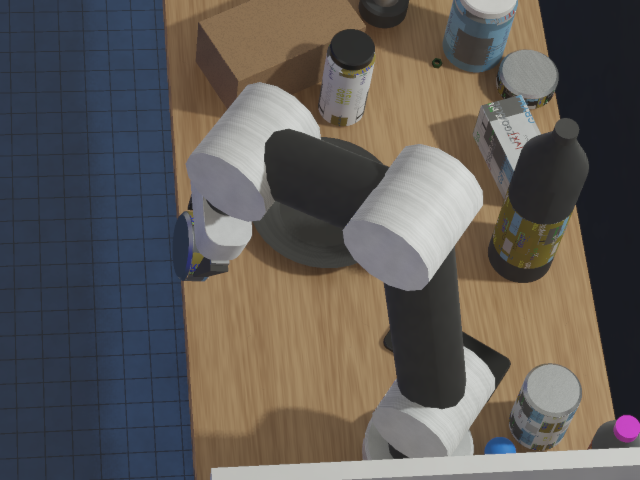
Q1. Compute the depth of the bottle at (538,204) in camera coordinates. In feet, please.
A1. 8.0 feet

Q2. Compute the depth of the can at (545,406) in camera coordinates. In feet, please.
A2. 7.9 feet

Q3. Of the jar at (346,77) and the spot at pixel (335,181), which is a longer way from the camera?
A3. The jar at (346,77)

